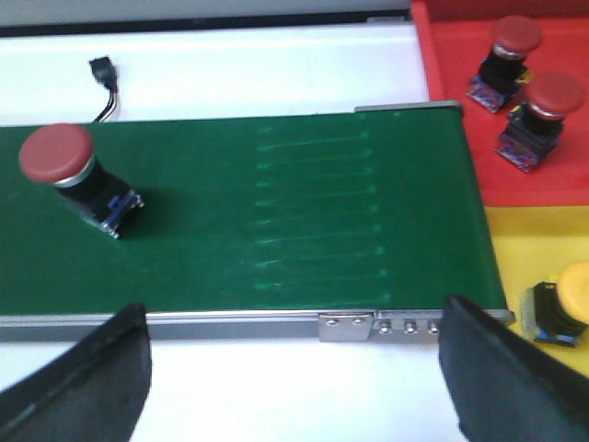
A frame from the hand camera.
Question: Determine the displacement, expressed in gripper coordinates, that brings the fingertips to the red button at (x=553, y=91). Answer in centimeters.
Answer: right 17.7, up 3.7, forward 23.0

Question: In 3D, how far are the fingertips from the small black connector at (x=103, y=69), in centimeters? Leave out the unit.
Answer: 41.4

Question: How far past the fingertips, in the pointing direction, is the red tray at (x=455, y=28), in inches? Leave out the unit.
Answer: 15.6

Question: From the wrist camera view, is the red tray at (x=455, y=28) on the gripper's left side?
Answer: No.

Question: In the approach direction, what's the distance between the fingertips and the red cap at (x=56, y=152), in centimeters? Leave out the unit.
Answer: 13.3

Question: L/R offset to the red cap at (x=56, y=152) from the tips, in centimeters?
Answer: left 12.6

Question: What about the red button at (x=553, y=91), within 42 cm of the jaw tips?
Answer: Yes.

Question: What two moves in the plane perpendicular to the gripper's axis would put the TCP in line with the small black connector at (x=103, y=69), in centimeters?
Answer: left 18.9, up 4.3

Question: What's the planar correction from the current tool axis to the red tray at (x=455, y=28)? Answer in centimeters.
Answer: right 15.8, up 8.1

